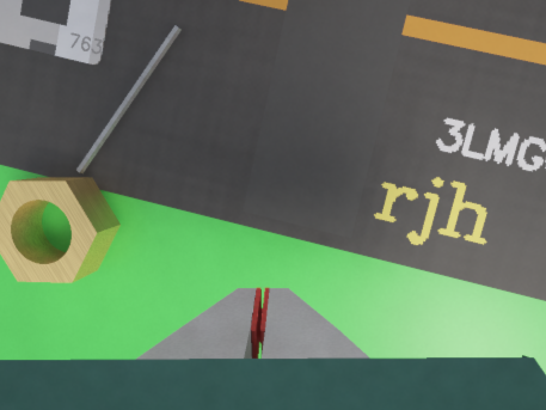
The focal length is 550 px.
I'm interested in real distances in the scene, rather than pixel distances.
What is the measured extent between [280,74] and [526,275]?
119mm

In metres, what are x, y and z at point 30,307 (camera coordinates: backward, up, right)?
(-0.237, -0.044, -0.104)

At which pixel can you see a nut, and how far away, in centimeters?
(29, 234), 22.0 centimeters

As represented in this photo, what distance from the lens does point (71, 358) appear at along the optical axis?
0.776ft

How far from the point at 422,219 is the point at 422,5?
0.254 feet

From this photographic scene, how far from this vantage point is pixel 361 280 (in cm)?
21.2

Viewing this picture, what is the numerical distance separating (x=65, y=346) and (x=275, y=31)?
6.19 inches

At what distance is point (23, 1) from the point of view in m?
0.22

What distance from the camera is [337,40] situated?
20.2 cm

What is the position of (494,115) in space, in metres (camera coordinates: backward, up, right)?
(-0.196, 0.032, 0.080)

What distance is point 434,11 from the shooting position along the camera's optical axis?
0.639 ft

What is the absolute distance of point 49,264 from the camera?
0.684ft

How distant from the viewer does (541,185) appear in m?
0.20

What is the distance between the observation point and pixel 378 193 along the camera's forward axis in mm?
206
